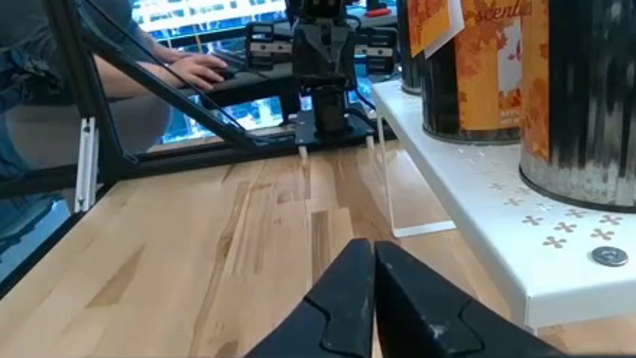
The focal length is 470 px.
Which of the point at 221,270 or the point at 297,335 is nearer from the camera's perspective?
the point at 297,335

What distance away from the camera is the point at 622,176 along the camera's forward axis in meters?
0.16

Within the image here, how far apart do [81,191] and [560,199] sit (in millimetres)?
674

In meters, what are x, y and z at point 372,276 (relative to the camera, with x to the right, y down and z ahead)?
(0.010, 0.018, 0.085)

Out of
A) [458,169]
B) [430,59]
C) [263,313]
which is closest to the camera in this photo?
[458,169]

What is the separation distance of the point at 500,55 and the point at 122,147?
678 mm

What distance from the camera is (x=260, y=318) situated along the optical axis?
39.1 centimetres

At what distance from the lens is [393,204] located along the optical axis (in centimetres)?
54.5

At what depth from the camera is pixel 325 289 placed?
3.07 inches

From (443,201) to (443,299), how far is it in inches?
5.81

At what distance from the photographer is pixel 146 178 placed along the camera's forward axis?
77.3 cm

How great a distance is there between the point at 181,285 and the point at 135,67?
40.3 centimetres

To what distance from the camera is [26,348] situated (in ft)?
1.31

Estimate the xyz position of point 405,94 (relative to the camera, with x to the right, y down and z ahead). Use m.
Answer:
(0.070, -0.068, 0.373)

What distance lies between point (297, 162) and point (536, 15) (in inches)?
22.66

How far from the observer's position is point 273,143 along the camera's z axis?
765 millimetres

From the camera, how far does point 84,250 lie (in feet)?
1.83

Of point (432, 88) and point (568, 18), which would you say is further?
point (432, 88)

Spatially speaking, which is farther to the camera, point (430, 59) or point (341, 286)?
point (430, 59)

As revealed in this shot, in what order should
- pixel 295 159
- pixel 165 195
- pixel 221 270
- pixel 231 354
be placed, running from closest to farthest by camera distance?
pixel 231 354
pixel 221 270
pixel 165 195
pixel 295 159

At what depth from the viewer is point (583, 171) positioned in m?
0.17

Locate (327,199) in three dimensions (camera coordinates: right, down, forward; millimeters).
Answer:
(13, 26, 586)

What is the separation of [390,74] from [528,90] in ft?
1.33
